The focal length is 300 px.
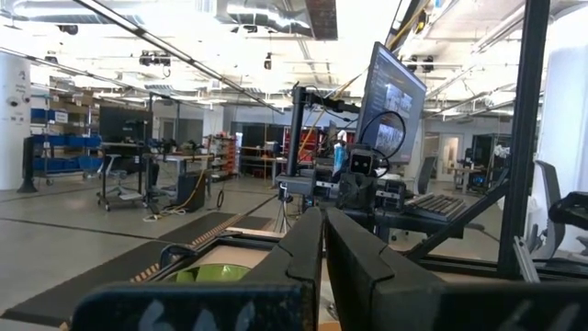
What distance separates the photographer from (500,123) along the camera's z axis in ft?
17.25

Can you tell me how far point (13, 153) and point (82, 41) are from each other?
7.080ft

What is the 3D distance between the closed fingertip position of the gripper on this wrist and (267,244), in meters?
0.90

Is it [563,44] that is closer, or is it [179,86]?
[563,44]

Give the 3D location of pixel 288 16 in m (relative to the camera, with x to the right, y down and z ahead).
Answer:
(-0.101, -1.974, 3.815)

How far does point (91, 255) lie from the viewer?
9.701ft

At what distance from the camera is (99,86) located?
573.8 cm

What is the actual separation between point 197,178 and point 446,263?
472.4 centimetres

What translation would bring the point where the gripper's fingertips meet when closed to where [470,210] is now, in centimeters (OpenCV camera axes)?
(48.7, 9.7, 73.3)

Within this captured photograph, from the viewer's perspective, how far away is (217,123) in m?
6.20

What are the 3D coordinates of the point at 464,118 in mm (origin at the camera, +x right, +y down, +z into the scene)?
(3048, -929, 5367)

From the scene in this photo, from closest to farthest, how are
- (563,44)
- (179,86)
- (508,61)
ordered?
(563,44) < (508,61) < (179,86)

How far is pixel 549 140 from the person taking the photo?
3.08 m

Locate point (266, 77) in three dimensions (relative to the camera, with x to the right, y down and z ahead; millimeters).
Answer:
(-576, -1765, 5729)

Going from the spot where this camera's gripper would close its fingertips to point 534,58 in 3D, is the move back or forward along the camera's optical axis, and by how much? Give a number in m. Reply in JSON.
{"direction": "forward", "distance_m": 0.633}

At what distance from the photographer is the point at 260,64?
558.2 cm

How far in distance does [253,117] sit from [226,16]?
259.5 centimetres

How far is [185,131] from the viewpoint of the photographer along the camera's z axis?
20.284 feet

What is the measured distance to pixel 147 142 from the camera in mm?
4844

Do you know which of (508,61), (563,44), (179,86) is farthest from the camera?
(179,86)

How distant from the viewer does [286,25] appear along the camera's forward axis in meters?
3.91

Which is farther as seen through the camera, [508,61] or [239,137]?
[239,137]

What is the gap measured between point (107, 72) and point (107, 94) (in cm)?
44.6

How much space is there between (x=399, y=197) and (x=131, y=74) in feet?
21.01

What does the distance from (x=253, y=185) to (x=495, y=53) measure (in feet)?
15.81

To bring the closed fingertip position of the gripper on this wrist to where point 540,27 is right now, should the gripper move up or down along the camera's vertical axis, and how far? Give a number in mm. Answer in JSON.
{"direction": "up", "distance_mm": 372}

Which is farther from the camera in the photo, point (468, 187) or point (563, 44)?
point (468, 187)
